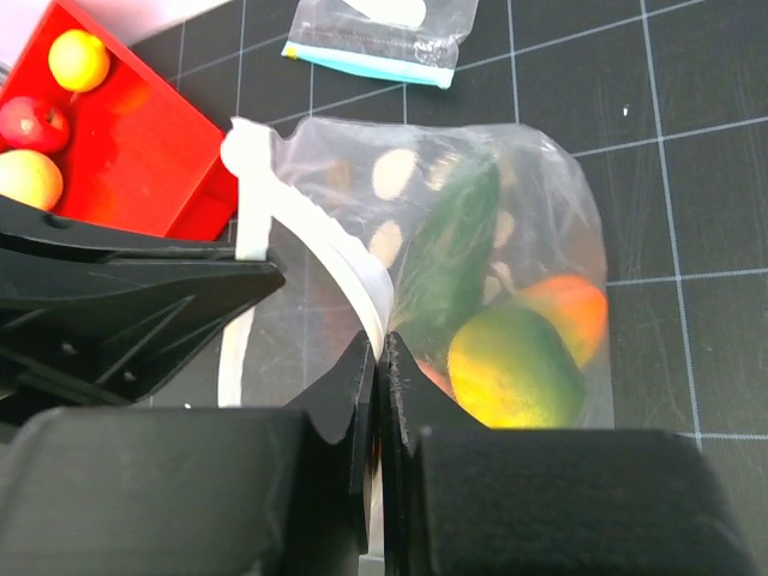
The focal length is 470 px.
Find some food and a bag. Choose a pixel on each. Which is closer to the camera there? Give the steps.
Food: pixel (33, 125), depth: about 62.4 cm
Bag: pixel (401, 41), depth: about 44.3 cm
Compare the depths: 44.3 < 62.4
Closer: bag
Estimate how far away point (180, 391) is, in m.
0.51
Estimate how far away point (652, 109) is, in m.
0.36
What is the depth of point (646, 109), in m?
0.36
